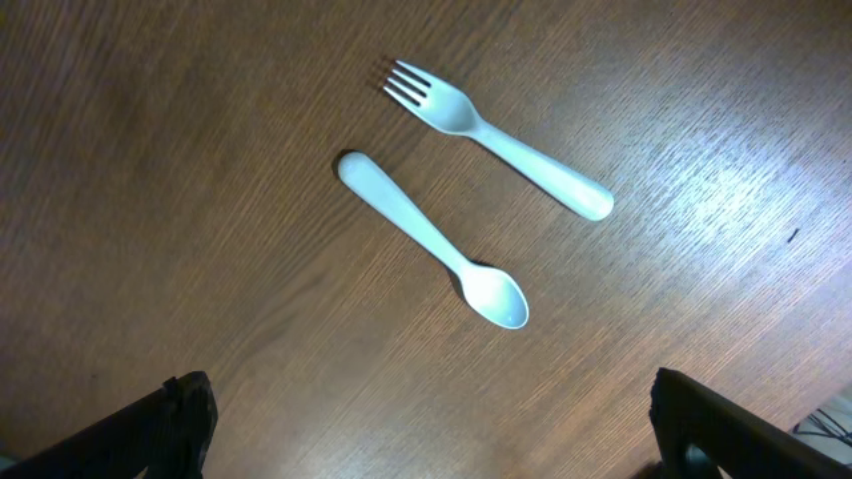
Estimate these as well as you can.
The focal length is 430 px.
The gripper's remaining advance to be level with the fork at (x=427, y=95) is 190mm.
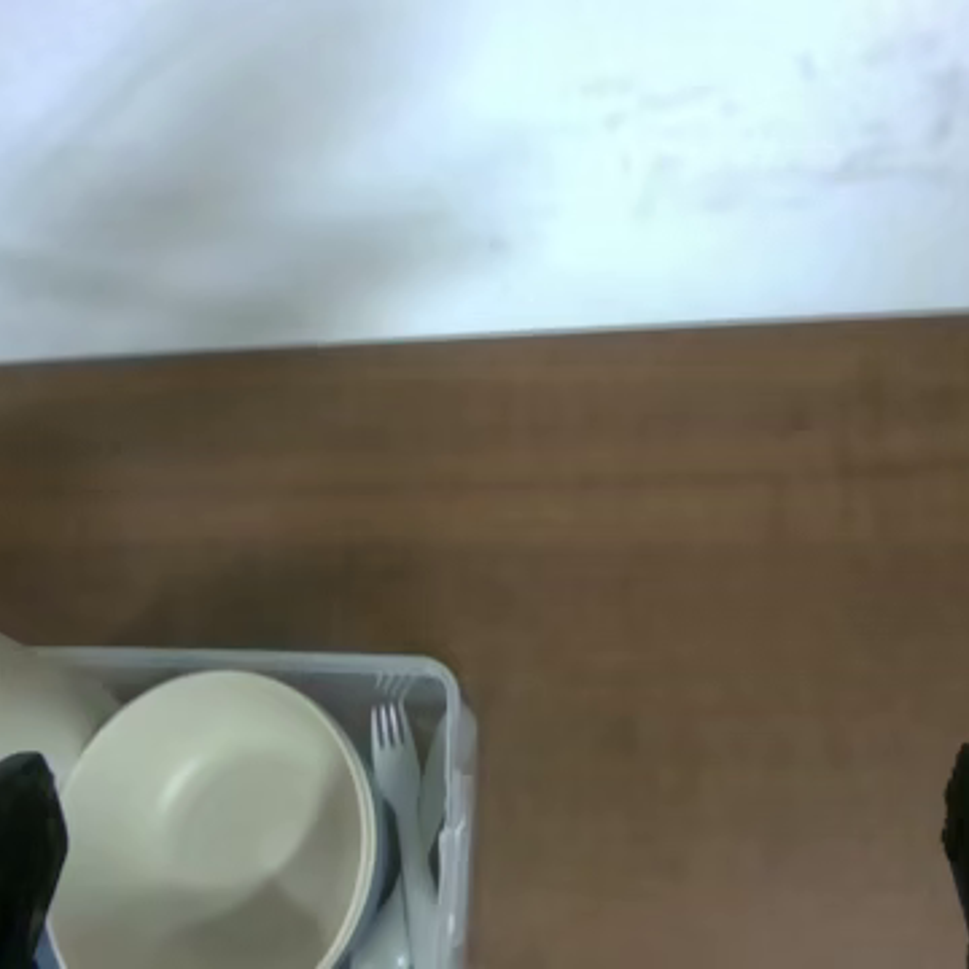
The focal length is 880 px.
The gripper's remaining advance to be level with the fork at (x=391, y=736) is 325mm.
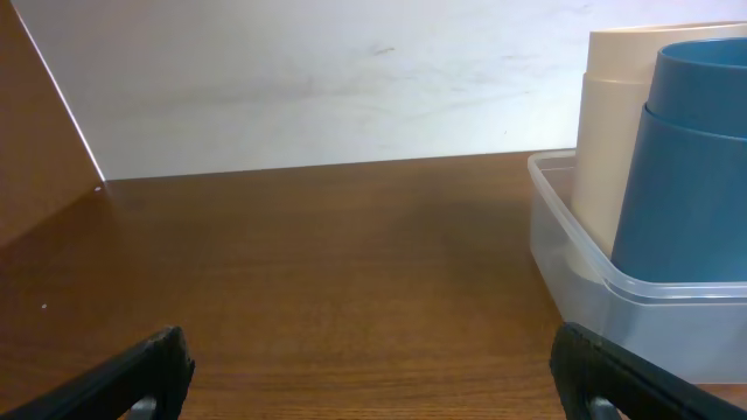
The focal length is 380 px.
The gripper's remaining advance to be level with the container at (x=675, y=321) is 99mm.
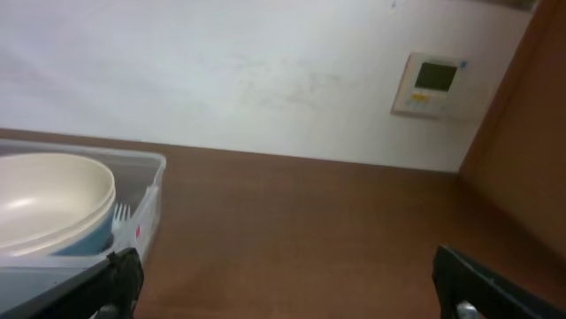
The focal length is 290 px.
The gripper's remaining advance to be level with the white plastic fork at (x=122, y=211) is 254mm.
